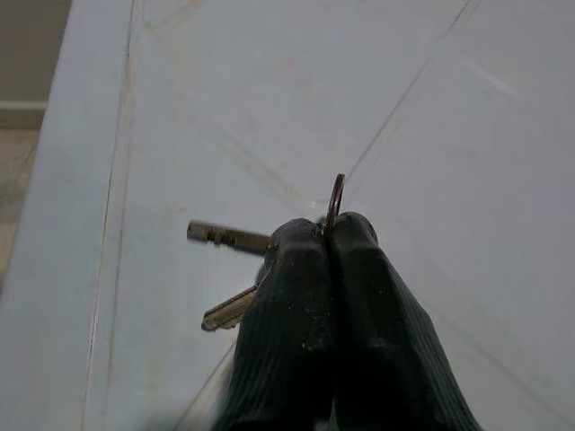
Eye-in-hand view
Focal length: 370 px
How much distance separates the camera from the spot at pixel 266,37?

16.9 centimeters.

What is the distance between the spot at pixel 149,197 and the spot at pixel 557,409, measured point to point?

13.7 centimeters.

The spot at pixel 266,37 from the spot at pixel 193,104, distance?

5.3 centimeters.

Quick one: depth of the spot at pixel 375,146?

14.3 centimeters.

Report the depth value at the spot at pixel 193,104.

14.5 centimeters.

